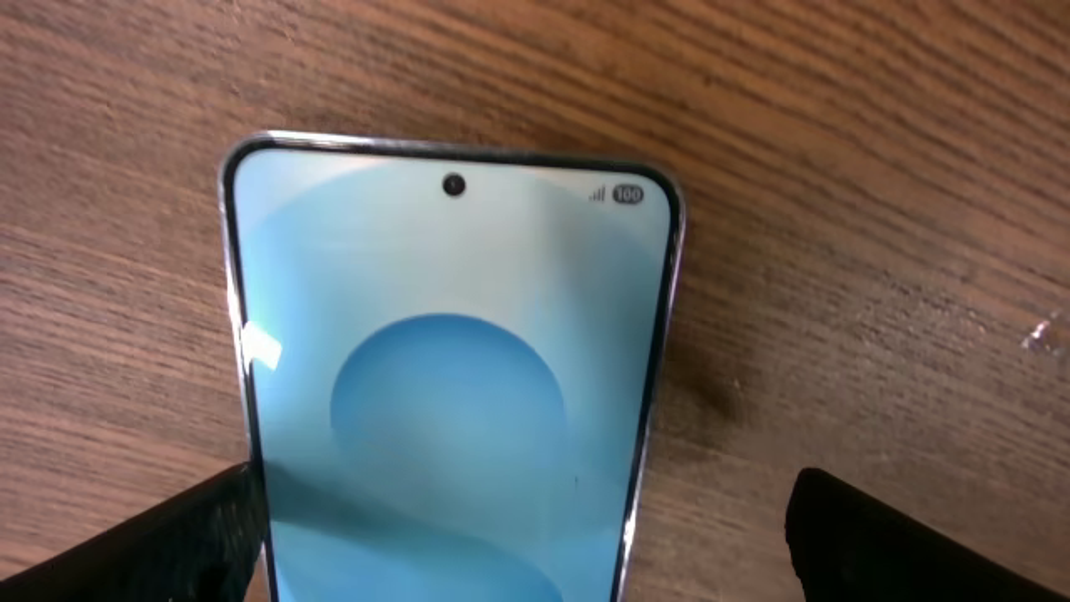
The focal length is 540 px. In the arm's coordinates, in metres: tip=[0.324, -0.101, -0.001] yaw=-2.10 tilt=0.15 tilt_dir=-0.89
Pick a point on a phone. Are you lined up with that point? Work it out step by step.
Phone: at (452, 273)
Going straight down, the gripper lands at: (529, 471)
Error right in the image ≈ -0.013 m
Error up in the image ≈ 0.039 m
Image right, in the arm's axes = (cos(yaw), sin(yaw)) = (cos(-2.10), sin(-2.10)) = (-0.505, -0.863)
Image up, in the arm's axes = (-sin(yaw), cos(yaw)) = (0.863, -0.505)
Move = error right × image right + error up × image up = -0.013 × (-0.505, -0.863) + 0.039 × (0.863, -0.505) = (0.040, -0.008) m
Goal = tip + move = (0.324, -0.101) + (0.040, -0.008) = (0.364, -0.109) m
Length of the move = √(0.040² + (-0.008)²) = 0.041 m
Lined up (within 0.02 m)? 0.041 ≥ 0.02, so no
